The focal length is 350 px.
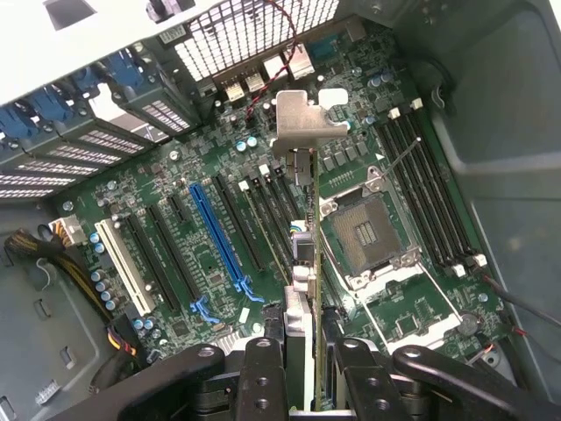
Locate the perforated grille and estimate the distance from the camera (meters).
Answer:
(253, 31), 0.215 meters

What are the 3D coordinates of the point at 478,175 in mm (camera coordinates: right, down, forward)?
(157, -31, 271)

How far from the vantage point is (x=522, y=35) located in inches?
7.09

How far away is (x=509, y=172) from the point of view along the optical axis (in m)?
0.235

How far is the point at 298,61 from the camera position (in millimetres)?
261

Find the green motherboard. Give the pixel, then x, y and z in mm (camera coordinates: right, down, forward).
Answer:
[148, 174], at (-111, -34, 291)

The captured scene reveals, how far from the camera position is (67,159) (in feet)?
0.727

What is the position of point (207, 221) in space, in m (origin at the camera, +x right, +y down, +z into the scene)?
(-0.060, 0.006, 0.289)

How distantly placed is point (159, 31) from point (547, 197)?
0.778 ft

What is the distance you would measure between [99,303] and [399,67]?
324 mm

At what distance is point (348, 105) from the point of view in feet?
0.959

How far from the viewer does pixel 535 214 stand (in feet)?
0.751

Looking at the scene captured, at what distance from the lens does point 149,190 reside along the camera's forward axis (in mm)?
292

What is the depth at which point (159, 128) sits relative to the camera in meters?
0.249

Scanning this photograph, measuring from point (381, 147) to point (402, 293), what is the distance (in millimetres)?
129

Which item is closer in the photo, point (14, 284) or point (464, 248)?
point (14, 284)

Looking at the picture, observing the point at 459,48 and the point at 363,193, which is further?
the point at 363,193

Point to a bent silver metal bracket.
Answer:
(303, 122)

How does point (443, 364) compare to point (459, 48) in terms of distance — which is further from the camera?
point (459, 48)

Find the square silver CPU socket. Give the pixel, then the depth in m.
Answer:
[368, 233], 0.299 m

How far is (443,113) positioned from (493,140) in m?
0.055
